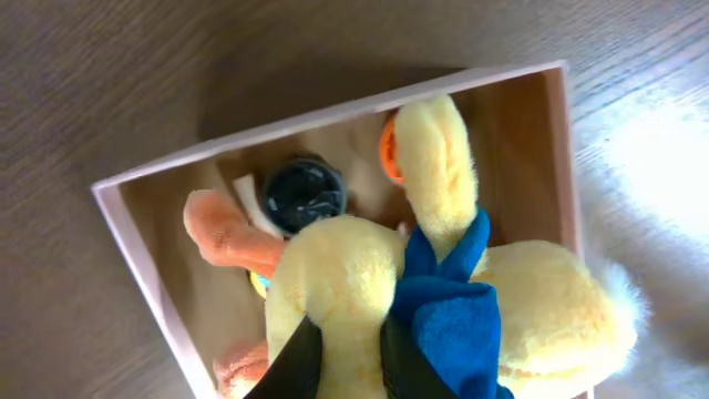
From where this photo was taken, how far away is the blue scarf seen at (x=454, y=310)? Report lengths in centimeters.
Around 9.1cm.
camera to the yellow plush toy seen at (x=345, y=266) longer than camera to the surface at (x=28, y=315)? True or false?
False.
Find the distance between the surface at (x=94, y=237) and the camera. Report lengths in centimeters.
Around 25.9cm.
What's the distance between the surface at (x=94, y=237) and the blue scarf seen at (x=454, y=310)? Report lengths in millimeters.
Around 272mm.
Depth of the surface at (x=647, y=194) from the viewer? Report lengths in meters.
Around 0.247m.
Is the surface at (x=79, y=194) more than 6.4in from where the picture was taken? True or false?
True.
